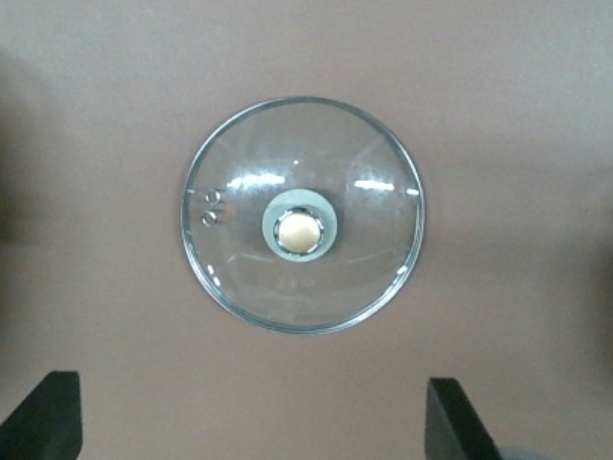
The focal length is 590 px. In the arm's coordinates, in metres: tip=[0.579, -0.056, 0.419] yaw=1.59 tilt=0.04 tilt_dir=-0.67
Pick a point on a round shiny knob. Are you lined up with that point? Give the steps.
Round shiny knob: pixel (298, 233)
Spot straight below the gripper: (290, 207)
Gap right in the picture ≈ 0.007 m
Gap up in the picture ≈ -0.021 m
Picture right, in the arm's axes = (cos(yaw), sin(yaw)) = (cos(1.59), sin(1.59)) = (-0.019, 1.000)
Picture up, in the arm's axes = (-sin(yaw), cos(yaw)) = (-1.000, -0.019)
Move = gap right × picture right + gap up × picture up = 0.007 × (-0.019, 1.000) + (-0.021) × (-1.000, -0.019) = (0.021, 0.007) m
New position = tip + move = (0.579, -0.056) + (0.021, 0.007) = (0.600, -0.049) m
Length of the move = √(0.021² + 0.007²) = 0.022 m
Lined up (within 0.02 m)? 0.022 ≥ 0.02, so no
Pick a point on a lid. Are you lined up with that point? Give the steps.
Lid: pixel (305, 202)
Spot straight below the gripper: (290, 207)
Gap right in the picture ≈ 0.014 m
Gap up in the picture ≈ 0.002 m
Picture right, in the arm's axes = (cos(yaw), sin(yaw)) = (cos(1.59), sin(1.59)) = (-0.019, 1.000)
Picture up, in the arm's axes = (-sin(yaw), cos(yaw)) = (-1.000, -0.019)
Move = gap right × picture right + gap up × picture up = 0.014 × (-0.019, 1.000) + 0.002 × (-1.000, -0.019) = (-0.002, 0.014) m
New position = tip + move = (0.579, -0.056) + (-0.002, 0.014) = (0.577, -0.042) m
Length of the move = √((-0.002)² + 0.014²) = 0.014 m
Lined up (within 0.02 m)? 0.014 < 0.02, so yes
